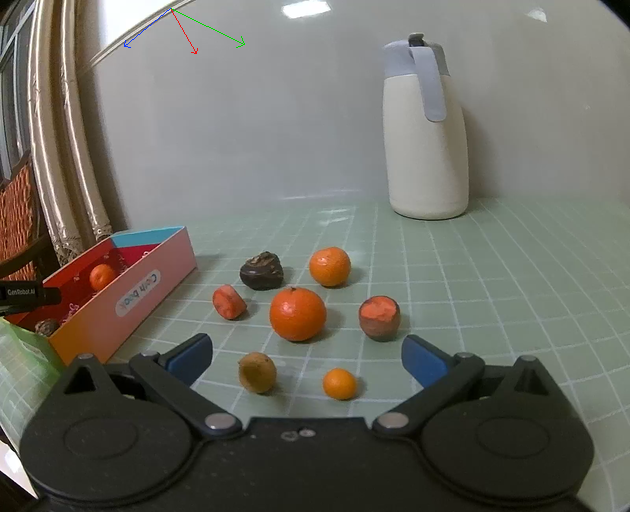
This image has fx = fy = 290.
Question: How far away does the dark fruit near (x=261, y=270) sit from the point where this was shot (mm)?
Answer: 286

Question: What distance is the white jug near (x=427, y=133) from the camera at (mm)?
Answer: 328

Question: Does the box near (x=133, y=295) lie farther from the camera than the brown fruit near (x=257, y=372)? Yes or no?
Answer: Yes.

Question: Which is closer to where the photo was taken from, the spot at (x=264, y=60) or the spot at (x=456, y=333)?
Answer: spot at (x=456, y=333)

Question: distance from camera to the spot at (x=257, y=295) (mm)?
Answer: 286

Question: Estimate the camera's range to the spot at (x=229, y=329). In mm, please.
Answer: 242

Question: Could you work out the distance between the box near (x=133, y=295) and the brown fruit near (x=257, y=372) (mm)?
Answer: 175

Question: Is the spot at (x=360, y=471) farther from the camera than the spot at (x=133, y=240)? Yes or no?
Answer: No.

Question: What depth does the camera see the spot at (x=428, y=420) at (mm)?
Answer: 56

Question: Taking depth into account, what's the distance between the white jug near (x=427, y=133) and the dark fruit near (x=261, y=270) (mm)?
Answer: 268

